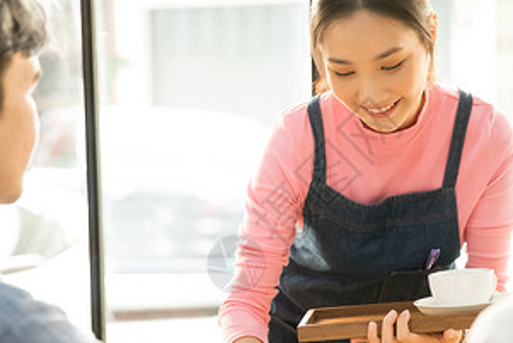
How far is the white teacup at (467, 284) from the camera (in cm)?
153.2
